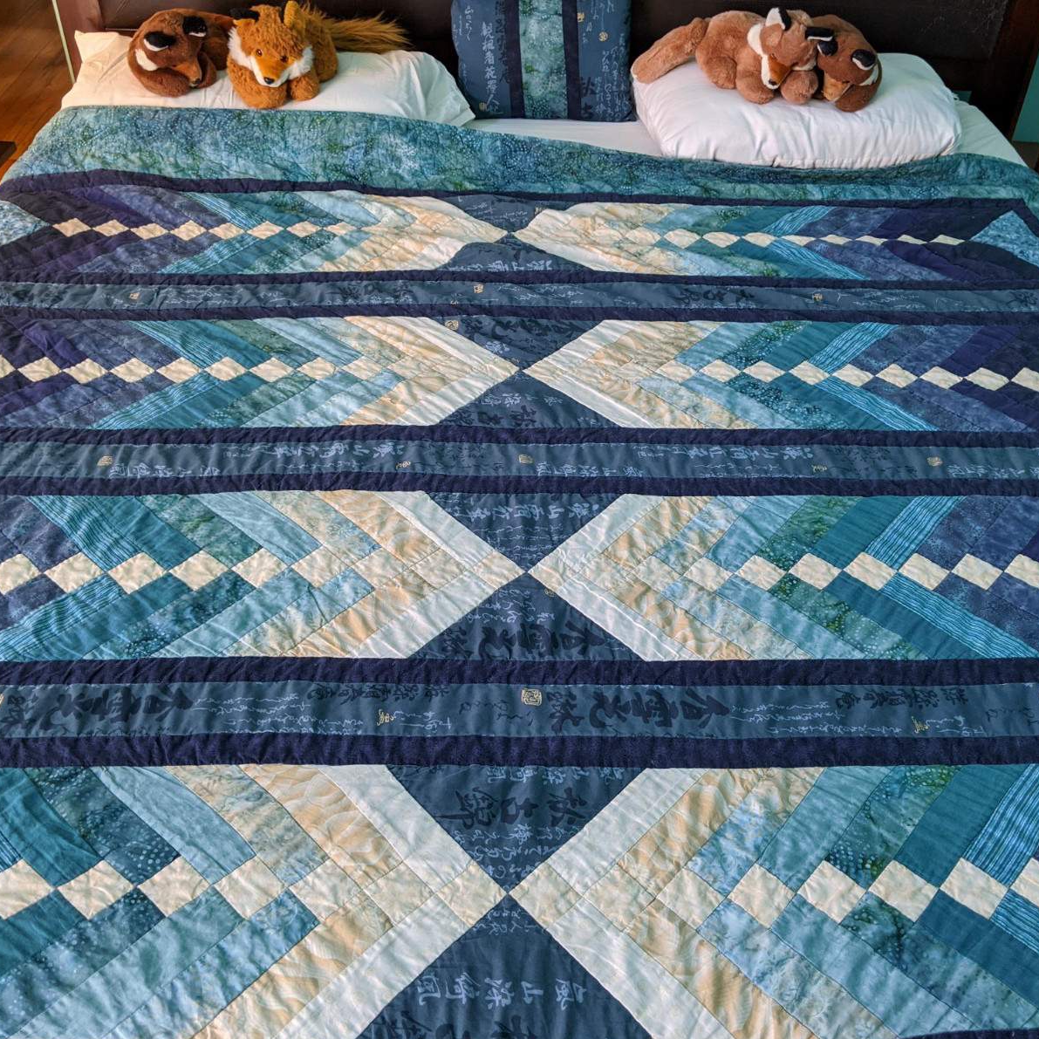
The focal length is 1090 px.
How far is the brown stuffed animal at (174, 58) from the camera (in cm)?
226.6
